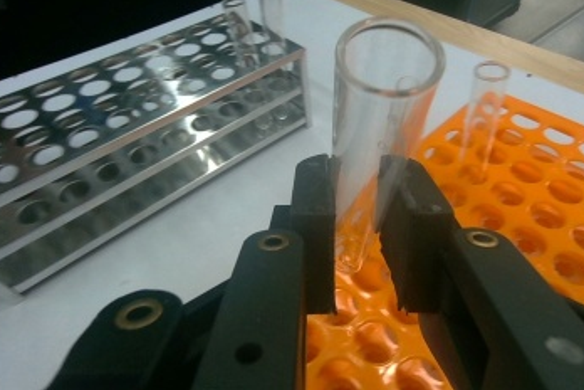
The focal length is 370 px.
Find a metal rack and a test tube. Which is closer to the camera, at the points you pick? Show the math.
Metal rack: at (99, 143), depth ≈ 20.8 cm
Test tube: at (492, 73), depth ≈ 16.5 cm
Comparison: 16.5 < 20.8
Closer to the camera: test tube
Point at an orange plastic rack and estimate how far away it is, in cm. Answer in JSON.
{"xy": [566, 190], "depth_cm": 20.3}
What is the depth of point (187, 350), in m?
0.062
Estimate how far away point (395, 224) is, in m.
0.087
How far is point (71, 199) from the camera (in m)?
0.221
